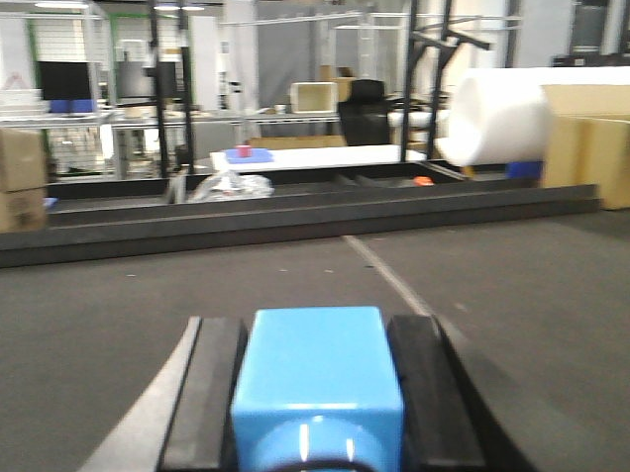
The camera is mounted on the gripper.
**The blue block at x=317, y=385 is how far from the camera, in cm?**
Roughly 8.9 centimetres.

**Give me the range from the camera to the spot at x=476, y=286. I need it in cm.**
93.6 centimetres or so.

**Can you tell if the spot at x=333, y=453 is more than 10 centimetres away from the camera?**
No

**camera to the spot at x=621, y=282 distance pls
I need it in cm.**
The camera is 92.9 centimetres from the spot at x=621, y=282.

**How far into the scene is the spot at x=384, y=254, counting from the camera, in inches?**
About 42.5 inches from the camera.

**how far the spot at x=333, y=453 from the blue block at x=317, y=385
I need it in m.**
approx 0.013 metres

